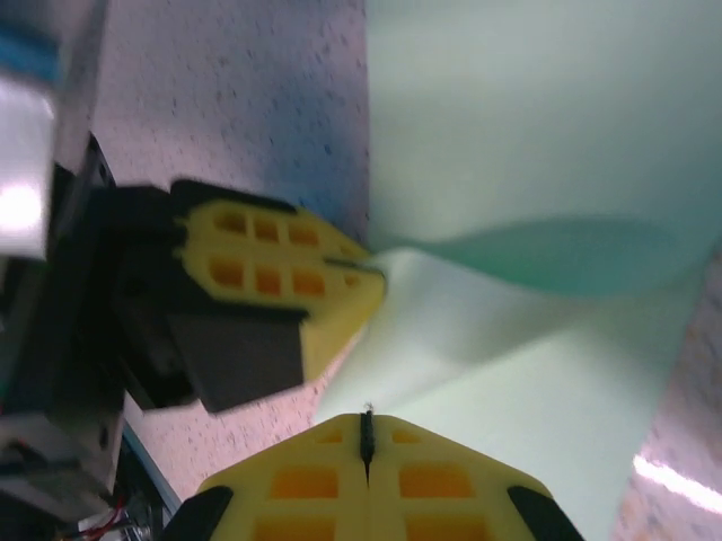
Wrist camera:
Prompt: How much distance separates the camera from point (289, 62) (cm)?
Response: 17.6 centimetres

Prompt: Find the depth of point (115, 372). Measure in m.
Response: 0.120 metres

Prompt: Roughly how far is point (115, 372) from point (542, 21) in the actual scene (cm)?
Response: 14.1 centimetres

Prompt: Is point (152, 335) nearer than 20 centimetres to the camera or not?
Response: yep

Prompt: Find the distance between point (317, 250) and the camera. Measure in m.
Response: 0.137 metres

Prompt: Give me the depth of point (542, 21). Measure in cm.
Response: 10.4 centimetres

